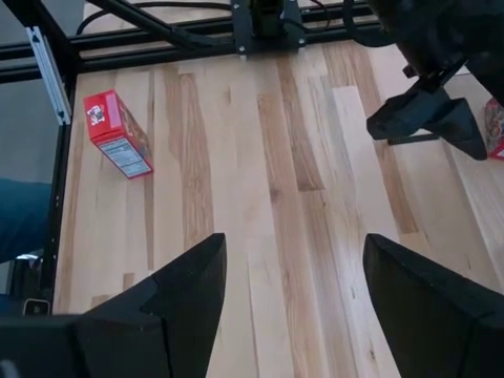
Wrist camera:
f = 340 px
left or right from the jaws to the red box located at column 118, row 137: left
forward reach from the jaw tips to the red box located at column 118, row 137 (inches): 13.4
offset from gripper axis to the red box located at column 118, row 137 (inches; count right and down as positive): [-7.9, 1.3]
